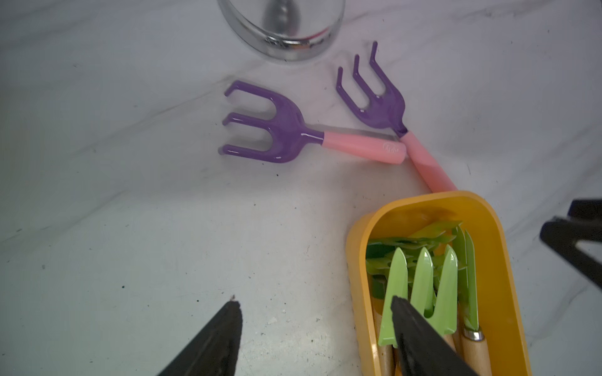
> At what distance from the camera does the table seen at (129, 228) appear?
0.193 m
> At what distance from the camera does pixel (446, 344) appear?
0.067 m
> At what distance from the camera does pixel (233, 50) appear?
0.231 m
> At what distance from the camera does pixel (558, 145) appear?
0.343 m
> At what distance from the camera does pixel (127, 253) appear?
0.191 m
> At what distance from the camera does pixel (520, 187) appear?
0.313 m
